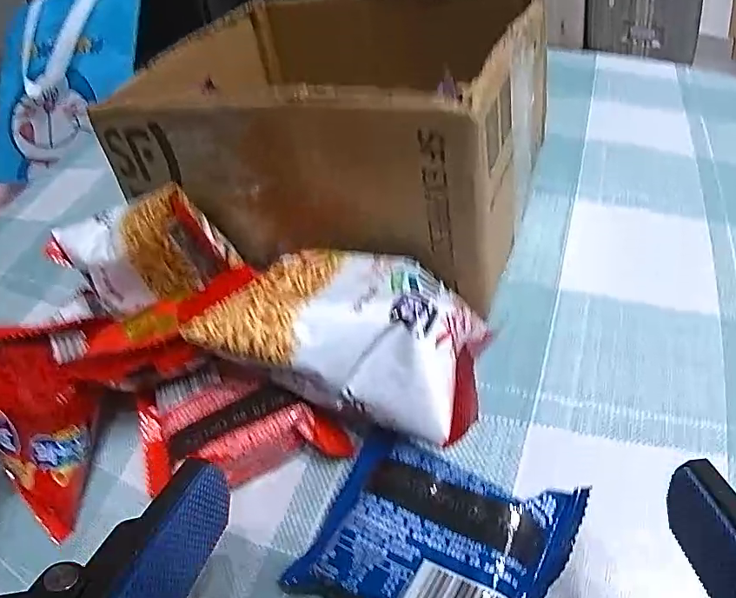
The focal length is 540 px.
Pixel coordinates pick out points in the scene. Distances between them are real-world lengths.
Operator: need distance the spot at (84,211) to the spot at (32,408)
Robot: 260 mm
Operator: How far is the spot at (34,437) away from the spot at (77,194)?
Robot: 312 mm
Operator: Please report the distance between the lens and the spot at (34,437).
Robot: 187 mm
